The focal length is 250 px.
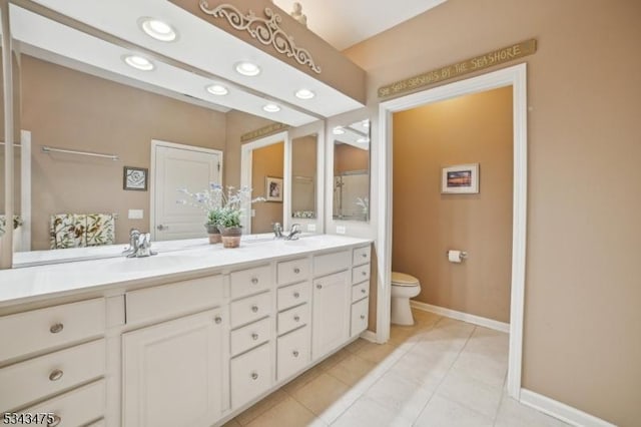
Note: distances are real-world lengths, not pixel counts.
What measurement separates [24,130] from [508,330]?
375 cm

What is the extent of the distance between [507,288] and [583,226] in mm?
1295

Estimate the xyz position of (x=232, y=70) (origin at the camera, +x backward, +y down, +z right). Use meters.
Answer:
(-1.69, -0.95, -0.58)

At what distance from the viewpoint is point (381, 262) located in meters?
2.23

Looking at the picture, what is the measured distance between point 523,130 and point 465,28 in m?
0.87

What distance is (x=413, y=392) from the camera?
164 centimetres

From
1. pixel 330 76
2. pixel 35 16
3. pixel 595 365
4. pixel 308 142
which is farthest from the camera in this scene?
pixel 308 142

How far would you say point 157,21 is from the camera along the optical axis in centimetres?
126

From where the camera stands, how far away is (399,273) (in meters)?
2.97

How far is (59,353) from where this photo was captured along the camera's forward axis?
0.85 m

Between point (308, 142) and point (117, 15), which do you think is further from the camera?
point (308, 142)

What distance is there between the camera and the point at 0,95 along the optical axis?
1112 mm

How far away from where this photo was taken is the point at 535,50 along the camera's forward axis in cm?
154

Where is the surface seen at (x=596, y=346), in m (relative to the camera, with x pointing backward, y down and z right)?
(-1.36, 0.71, 1.48)

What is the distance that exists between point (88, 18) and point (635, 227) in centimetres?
286

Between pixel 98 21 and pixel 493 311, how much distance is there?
3632 millimetres

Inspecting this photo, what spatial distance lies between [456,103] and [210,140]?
99.0 inches

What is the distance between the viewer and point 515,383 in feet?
5.24

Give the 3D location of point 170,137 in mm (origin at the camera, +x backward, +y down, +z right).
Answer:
(-1583, -470, -931)

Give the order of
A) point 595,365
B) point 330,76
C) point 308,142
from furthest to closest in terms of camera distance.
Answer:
point 308,142
point 330,76
point 595,365

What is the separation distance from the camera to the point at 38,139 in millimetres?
1183

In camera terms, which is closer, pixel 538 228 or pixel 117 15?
pixel 117 15

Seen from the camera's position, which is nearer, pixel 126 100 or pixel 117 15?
pixel 117 15
